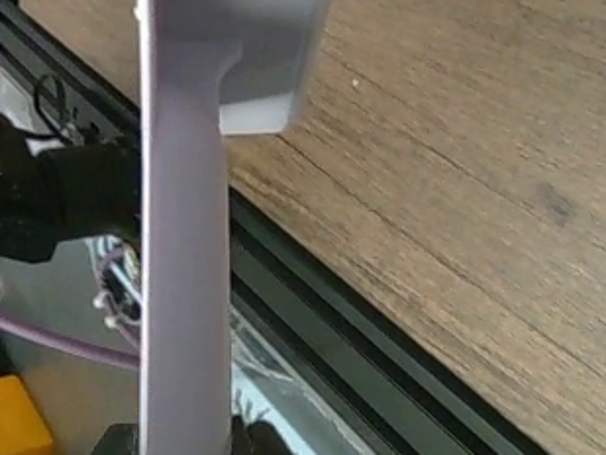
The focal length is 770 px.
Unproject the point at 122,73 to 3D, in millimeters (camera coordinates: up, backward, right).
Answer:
(108, -521, -126)

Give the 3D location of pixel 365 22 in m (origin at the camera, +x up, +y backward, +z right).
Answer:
(0.091, -0.346, 0.027)

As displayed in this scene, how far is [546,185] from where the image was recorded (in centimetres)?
29.3

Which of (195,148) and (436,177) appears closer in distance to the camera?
(195,148)

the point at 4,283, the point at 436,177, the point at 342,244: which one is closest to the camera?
the point at 436,177

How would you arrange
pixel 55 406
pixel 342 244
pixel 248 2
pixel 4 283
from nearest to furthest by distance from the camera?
pixel 248 2 → pixel 342 244 → pixel 55 406 → pixel 4 283

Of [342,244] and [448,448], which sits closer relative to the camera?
[448,448]

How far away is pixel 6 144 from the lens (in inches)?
16.87

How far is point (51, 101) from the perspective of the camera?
60.5cm

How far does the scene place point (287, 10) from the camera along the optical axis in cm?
10.2

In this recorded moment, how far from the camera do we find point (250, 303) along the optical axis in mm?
442

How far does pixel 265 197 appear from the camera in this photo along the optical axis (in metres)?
0.418

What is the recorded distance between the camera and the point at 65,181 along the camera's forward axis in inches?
18.17

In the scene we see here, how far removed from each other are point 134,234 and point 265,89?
415mm

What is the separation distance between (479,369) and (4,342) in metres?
0.616

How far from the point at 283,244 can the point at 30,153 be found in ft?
0.563

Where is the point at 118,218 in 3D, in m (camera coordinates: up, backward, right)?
(0.006, -0.494, -0.121)

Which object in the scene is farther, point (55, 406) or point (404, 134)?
point (55, 406)

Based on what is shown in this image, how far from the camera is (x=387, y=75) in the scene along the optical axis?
1.121 ft

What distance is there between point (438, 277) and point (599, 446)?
3.36 inches

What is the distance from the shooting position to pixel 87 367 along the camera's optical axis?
2.073ft

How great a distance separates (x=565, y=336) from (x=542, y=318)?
1.0 centimetres

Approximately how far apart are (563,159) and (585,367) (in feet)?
0.244
